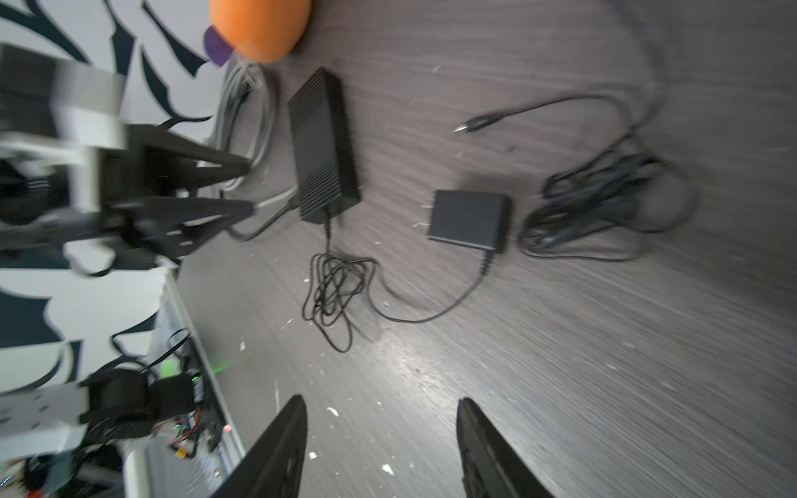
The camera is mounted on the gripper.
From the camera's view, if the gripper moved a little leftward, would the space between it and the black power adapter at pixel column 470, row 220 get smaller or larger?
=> larger
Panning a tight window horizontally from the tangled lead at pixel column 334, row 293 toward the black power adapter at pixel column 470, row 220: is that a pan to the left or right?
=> right
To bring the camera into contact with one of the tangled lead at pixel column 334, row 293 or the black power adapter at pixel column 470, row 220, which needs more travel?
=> the tangled lead
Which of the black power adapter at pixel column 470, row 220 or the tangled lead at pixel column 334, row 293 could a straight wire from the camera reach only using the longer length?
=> the tangled lead
